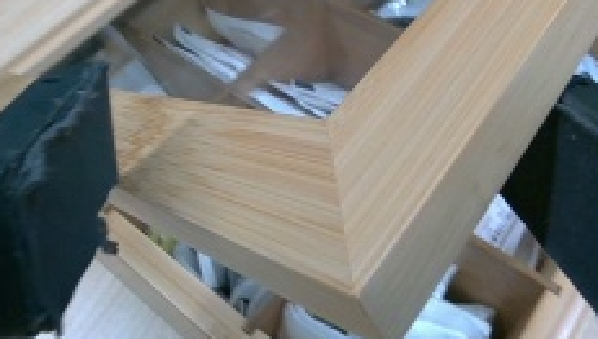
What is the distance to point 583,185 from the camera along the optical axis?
8.2 centimetres

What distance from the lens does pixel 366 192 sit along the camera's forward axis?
0.080m

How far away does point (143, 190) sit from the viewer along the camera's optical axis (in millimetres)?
109

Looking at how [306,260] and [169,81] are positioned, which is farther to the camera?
[169,81]

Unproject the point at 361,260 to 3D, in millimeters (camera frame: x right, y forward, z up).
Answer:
(8, 72, -11)

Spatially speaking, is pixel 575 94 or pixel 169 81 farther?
pixel 169 81

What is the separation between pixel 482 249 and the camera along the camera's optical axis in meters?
0.196

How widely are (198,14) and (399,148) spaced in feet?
0.785

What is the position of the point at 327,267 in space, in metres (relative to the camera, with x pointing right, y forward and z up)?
(0.004, 0.074, -0.012)

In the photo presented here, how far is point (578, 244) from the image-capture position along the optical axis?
8.5cm

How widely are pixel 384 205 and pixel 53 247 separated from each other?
0.046m

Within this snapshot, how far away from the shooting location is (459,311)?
0.205m

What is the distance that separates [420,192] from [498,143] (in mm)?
15

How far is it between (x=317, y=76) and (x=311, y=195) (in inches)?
8.14

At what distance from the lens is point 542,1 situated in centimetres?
9.0

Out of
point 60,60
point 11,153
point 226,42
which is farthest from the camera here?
point 226,42

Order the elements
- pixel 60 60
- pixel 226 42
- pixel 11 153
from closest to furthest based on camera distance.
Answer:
pixel 11 153 < pixel 60 60 < pixel 226 42

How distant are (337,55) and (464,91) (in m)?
0.204

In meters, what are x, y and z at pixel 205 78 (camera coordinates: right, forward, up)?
(-0.041, 0.241, 0.040)

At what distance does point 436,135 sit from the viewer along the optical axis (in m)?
0.080

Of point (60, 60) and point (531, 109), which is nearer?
point (531, 109)

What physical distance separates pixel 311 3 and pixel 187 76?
70mm

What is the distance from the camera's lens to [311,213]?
8.2 cm
